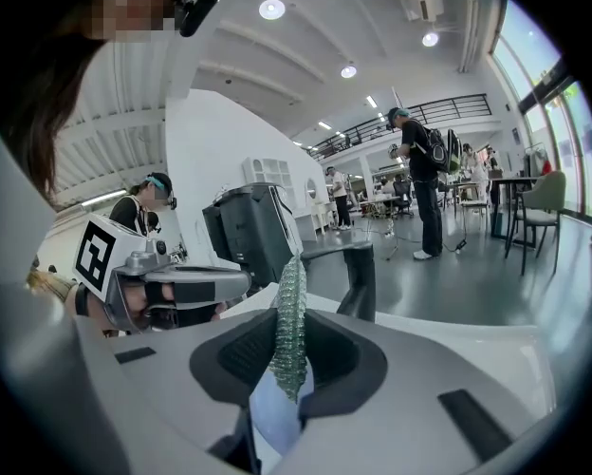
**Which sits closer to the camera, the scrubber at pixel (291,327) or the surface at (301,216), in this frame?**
The scrubber at pixel (291,327)

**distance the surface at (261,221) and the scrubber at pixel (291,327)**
1.14m

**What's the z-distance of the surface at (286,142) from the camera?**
3.13m

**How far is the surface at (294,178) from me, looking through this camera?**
3.20m

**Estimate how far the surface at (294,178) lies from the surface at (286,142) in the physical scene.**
0.98m

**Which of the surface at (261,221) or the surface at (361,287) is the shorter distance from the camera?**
The surface at (361,287)

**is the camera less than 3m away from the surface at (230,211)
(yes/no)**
Yes

